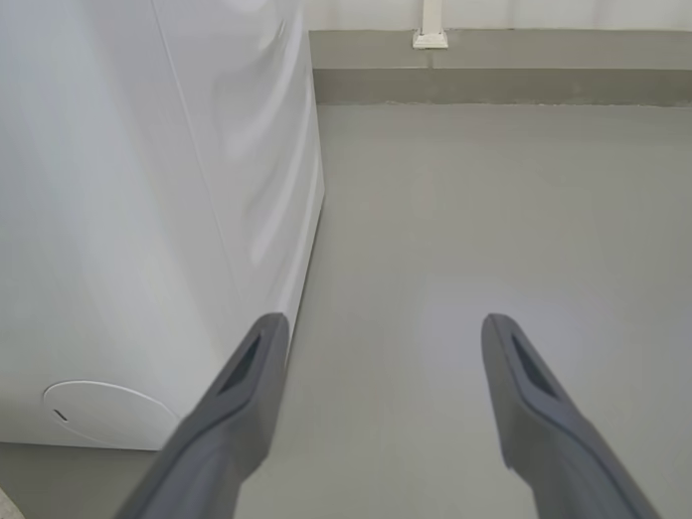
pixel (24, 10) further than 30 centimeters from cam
no
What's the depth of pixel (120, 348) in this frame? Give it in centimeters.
It's roughly 31.3 centimeters from the lens.
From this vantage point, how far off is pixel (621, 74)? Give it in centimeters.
I'd say 88.9 centimeters.
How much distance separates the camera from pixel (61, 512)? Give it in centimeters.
It's about 39.9 centimeters away.
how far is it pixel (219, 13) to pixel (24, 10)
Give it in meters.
Around 0.119 meters, point to point.
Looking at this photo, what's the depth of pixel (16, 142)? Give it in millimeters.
213 millimeters from the camera.
